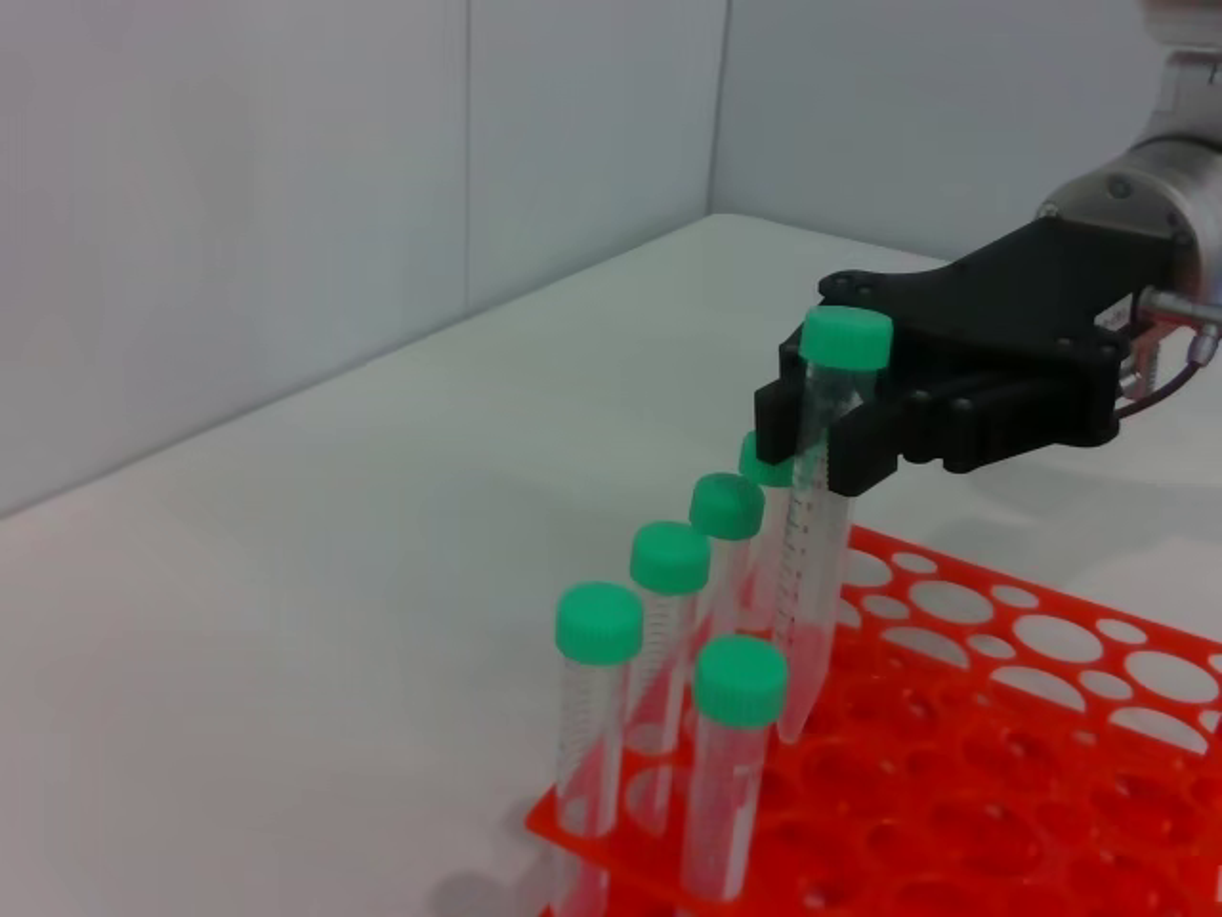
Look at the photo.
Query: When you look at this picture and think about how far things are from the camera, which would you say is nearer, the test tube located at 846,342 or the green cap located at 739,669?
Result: the green cap
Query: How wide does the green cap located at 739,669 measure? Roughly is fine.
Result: approximately 2 cm
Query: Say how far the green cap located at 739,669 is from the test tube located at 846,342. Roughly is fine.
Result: approximately 10 cm
